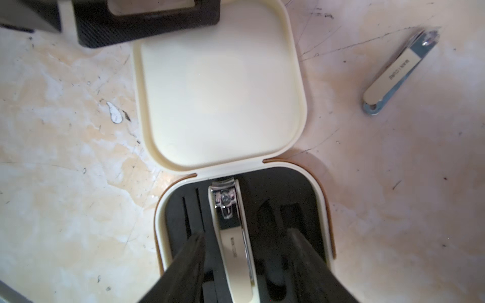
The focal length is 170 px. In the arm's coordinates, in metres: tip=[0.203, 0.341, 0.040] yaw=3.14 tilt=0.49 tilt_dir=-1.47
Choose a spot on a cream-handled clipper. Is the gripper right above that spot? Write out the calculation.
Cream-handled clipper: at (230, 215)
Going straight down, the gripper lands at: (244, 232)
Gap right in the picture: about -0.009 m
Gap up in the picture: about 0.011 m
Picture right, in the arm's axes = (cos(yaw), sin(yaw)) = (cos(3.14), sin(3.14)) = (-1.000, 0.002)
Picture up, in the arm's axes = (-sin(yaw), cos(yaw)) = (-0.002, -1.000)
Move = gap right * picture right + gap up * picture up = -0.009 * (-1.000, 0.002) + 0.011 * (-0.002, -1.000) = (0.009, -0.011) m
New position = tip + move = (0.203, 0.341) + (0.009, -0.011) = (0.212, 0.330) m
Length of the move = sqrt(0.009^2 + (-0.011)^2) = 0.014 m
Lined up (within 0.02 m)? 0.014 < 0.02, so yes
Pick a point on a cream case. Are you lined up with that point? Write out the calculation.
Cream case: at (223, 91)
Going straight down, the gripper lands at: (244, 232)
Gap right in the picture: about -0.016 m
Gap up in the picture: about 0.089 m
Picture right, in the arm's axes = (cos(yaw), sin(yaw)) = (cos(3.14), sin(3.14)) = (-1.000, 0.002)
Picture up, in the arm's axes = (-sin(yaw), cos(yaw)) = (-0.002, -1.000)
Move = gap right * picture right + gap up * picture up = -0.016 * (-1.000, 0.002) + 0.089 * (-0.002, -1.000) = (0.016, -0.089) m
New position = tip + move = (0.203, 0.341) + (0.016, -0.089) = (0.219, 0.252) m
Length of the move = sqrt(0.016^2 + (-0.089)^2) = 0.090 m
Lined up (within 0.02 m)? 0.090 >= 0.02, so no
